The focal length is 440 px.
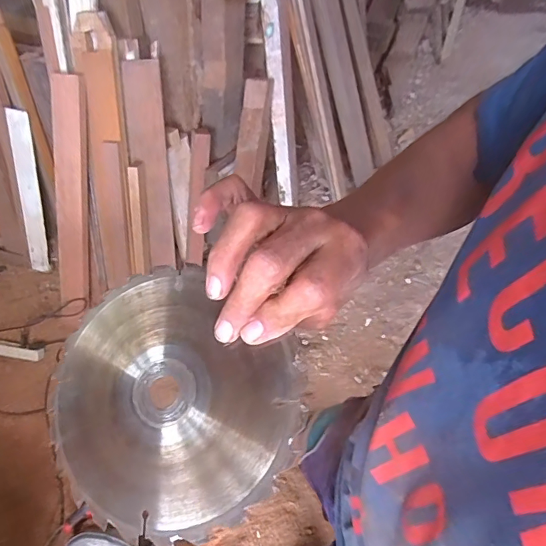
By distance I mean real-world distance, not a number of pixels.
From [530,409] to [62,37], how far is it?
1423 millimetres

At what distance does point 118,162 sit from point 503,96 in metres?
1.235

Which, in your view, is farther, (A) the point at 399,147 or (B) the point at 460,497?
(A) the point at 399,147

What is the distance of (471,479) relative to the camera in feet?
0.887

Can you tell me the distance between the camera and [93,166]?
1.367 m

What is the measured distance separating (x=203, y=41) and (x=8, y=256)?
116.5 centimetres

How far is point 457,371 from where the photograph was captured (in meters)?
0.298

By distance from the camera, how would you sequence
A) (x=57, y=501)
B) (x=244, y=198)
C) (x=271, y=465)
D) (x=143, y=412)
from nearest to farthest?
(x=271, y=465) → (x=143, y=412) → (x=244, y=198) → (x=57, y=501)

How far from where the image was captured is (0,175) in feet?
5.199

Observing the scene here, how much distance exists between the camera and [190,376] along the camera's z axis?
0.857ft

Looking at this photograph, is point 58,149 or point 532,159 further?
point 58,149

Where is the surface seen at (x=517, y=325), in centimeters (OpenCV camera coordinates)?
(12.2, 3.0, 25.6)

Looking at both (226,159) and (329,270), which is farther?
(226,159)

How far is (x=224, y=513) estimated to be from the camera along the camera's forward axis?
225 mm

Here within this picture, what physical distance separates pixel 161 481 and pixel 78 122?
1396mm

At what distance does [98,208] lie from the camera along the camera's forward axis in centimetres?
144.5

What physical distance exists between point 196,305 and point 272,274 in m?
0.065

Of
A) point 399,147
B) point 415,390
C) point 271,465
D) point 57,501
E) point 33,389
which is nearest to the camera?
point 271,465

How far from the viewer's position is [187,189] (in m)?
1.614

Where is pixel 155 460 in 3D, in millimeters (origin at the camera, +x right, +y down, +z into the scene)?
(-71, 113, 243)

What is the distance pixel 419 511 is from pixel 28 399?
1.428m

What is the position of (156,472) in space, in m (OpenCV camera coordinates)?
(-0.070, 0.118, 0.240)

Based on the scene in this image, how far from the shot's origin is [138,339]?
27.7 centimetres
